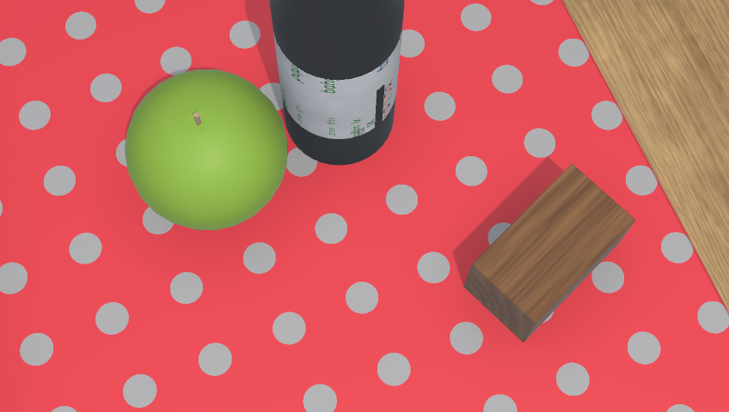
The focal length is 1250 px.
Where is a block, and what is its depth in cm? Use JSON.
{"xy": [548, 252], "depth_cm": 61.4}
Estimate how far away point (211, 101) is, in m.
0.606
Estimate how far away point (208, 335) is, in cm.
64.6
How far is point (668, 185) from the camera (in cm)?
161.5
